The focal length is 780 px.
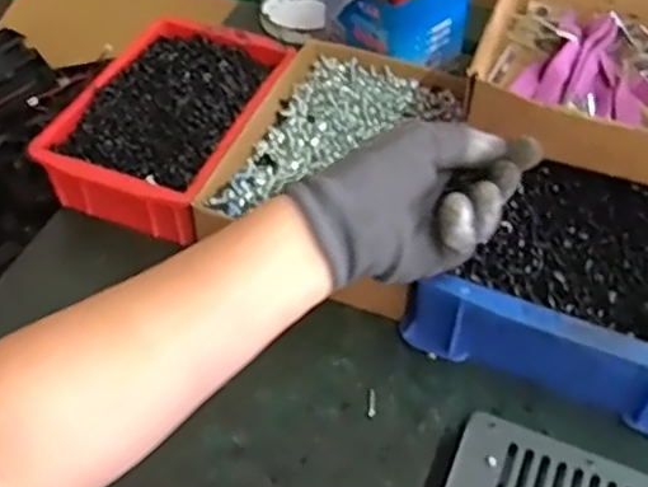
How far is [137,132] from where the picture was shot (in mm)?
576

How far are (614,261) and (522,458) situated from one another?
0.155m

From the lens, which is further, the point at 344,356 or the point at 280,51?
the point at 280,51

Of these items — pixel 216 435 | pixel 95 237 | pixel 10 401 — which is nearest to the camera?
pixel 10 401

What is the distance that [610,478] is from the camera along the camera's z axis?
454 mm

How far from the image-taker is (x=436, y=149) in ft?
1.384

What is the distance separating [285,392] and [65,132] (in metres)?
0.259

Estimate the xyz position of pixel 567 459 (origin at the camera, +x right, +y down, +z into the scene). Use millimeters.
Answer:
(146, 129, 462)

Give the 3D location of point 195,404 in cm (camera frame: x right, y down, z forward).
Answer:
(-6.4, 8.0, 39.0)

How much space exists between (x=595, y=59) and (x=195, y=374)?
37.6 cm

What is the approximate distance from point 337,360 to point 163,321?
6.83 inches

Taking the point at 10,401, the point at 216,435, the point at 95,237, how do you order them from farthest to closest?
the point at 95,237 → the point at 216,435 → the point at 10,401

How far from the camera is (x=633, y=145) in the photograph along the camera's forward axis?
0.496 meters

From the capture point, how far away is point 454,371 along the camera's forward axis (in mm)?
513

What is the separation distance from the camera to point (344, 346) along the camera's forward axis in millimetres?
525

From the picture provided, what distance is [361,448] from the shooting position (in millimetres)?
480

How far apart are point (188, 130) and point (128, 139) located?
45 millimetres

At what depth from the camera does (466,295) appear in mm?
456

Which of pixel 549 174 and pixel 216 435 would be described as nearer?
pixel 216 435

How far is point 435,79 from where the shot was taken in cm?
64.1

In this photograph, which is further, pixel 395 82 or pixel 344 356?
pixel 395 82

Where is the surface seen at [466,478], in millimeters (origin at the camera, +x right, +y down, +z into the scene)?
(83, 137, 453)

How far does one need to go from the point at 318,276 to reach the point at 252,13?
1.530 feet
